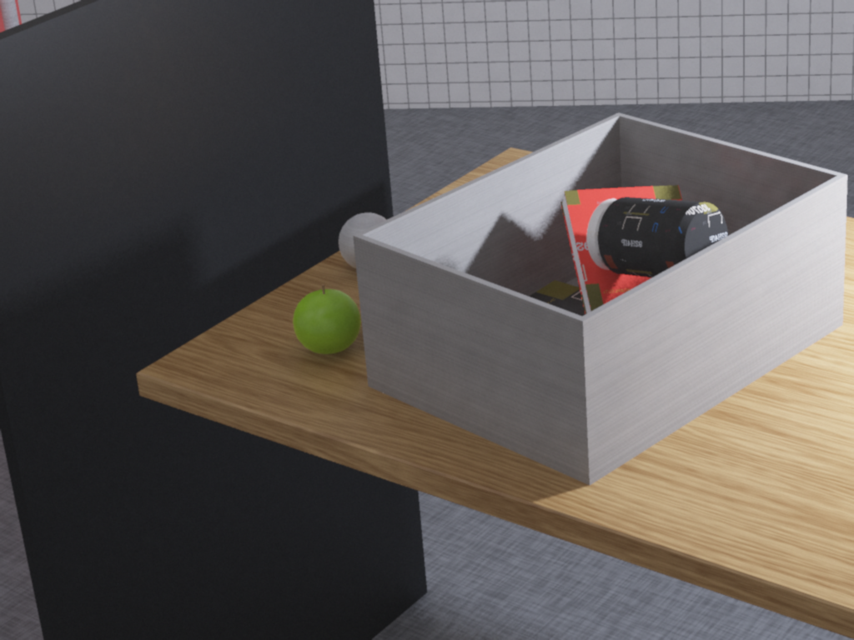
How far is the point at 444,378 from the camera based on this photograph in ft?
6.021

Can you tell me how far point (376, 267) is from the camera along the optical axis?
72.73 inches

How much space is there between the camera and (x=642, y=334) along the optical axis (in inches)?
67.98

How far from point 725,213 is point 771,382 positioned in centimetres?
23.2

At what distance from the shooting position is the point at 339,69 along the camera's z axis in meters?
2.505

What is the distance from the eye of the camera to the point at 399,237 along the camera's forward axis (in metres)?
1.893

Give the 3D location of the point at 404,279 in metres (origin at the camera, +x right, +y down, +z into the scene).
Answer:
(-0.022, -0.039, 1.822)

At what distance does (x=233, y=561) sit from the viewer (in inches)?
100.70

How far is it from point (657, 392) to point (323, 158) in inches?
34.51

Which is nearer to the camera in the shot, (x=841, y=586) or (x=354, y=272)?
(x=841, y=586)

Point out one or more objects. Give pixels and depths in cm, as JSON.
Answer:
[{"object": "jar", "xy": [650, 233], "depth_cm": 183.2}]

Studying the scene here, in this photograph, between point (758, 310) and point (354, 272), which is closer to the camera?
point (758, 310)

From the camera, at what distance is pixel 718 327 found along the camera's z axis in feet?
5.944

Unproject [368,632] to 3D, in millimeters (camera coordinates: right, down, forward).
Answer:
(-89, 474, 2863)

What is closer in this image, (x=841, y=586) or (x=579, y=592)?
(x=841, y=586)

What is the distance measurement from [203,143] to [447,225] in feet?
1.644

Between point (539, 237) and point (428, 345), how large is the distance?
271 millimetres

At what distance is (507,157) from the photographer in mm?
2449
